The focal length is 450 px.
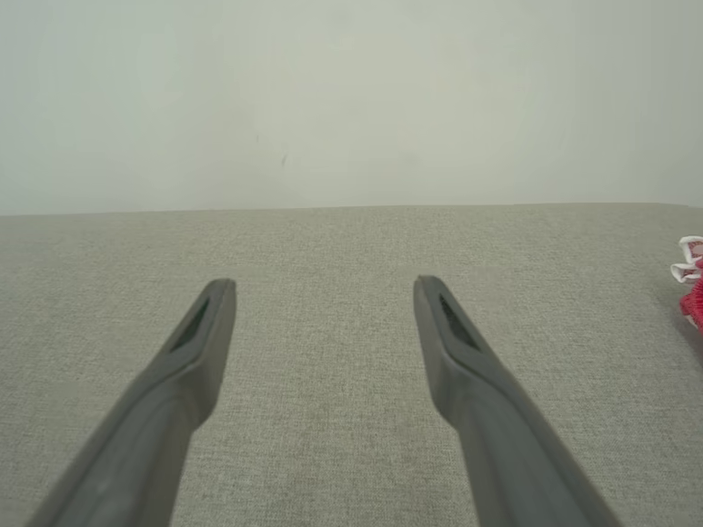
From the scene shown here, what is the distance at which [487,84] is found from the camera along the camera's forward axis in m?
0.58

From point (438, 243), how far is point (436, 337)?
0.976ft

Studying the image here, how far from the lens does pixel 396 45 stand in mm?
564

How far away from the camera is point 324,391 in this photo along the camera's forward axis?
0.24 m

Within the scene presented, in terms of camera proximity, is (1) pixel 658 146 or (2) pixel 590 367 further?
(1) pixel 658 146

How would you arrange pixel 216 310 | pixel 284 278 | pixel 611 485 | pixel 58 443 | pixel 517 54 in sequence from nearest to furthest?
pixel 216 310
pixel 611 485
pixel 58 443
pixel 284 278
pixel 517 54

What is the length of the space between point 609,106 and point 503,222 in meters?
0.30

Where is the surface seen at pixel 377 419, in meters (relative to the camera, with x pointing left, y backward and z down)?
(-0.014, -0.226, 0.080)

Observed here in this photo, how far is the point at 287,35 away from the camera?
56.6 cm

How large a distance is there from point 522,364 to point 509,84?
0.45 meters

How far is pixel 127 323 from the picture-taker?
0.30 metres

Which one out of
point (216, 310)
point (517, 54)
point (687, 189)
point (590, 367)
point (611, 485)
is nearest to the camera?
point (216, 310)

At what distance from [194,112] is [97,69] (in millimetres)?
140

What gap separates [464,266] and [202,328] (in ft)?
0.91

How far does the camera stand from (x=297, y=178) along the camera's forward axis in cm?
65.2

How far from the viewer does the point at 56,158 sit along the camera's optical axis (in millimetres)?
660

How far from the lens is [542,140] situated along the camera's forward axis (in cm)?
60.5

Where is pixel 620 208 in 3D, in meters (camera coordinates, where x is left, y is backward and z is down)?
(-0.279, -0.464, -0.057)

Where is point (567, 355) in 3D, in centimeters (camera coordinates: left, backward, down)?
(-12.5, -25.6, 5.3)

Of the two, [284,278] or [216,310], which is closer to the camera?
[216,310]

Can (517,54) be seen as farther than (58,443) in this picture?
Yes

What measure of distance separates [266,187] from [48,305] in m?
0.39

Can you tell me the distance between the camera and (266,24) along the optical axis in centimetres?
56.1
